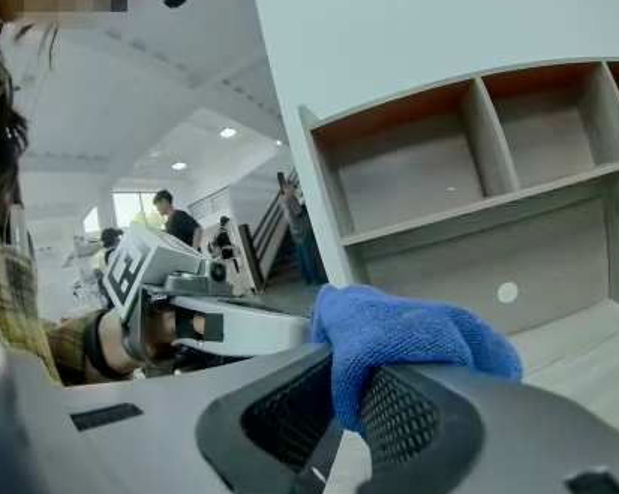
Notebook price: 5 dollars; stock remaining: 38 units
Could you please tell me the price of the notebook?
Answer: The notebook costs 5 dollars.
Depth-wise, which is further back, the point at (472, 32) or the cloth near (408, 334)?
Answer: The point at (472, 32).
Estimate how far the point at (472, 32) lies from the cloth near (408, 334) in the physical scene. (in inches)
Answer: 26 in.
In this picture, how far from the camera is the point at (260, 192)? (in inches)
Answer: 184 in.
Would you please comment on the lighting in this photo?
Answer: The scene is brightly lit, with ceiling lights and a window visible in the background.
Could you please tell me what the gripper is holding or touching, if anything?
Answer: The gripper is holding a blue cloth.
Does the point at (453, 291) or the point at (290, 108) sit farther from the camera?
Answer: The point at (290, 108).
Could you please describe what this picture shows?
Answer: A gripper is in front of a wooden shelf unit with a blue cloth at its jaws, while a person's arm and another device are on the left and several people stand in a bright indoor space behind.
